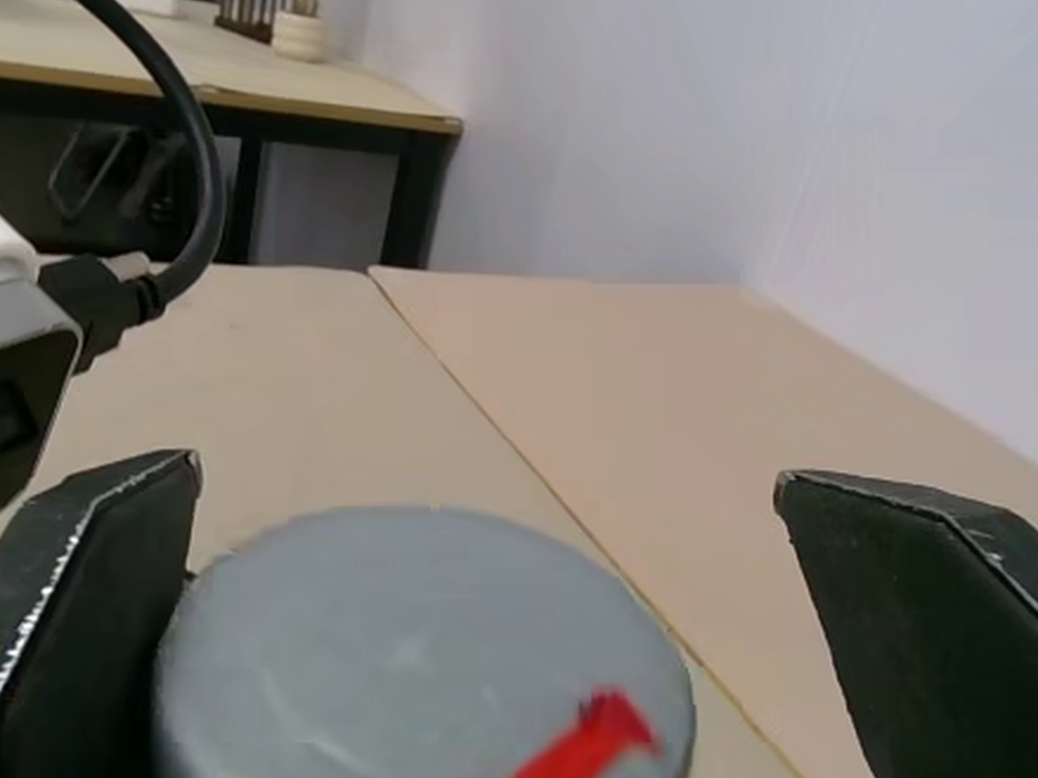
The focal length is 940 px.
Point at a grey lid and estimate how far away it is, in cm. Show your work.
Location: (374, 663)
Endpoints: (159, 668), (693, 722)
Apparent size = sqrt((693 - 159)^2 + (722 - 668)^2) = 537 px
Real size: about 4.3 cm
Depth = focal length * real size / apparent size = 940 * 4.3 / 537 = 7.5 cm
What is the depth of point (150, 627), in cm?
7.8
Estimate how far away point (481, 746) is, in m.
0.068
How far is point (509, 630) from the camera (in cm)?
7.9
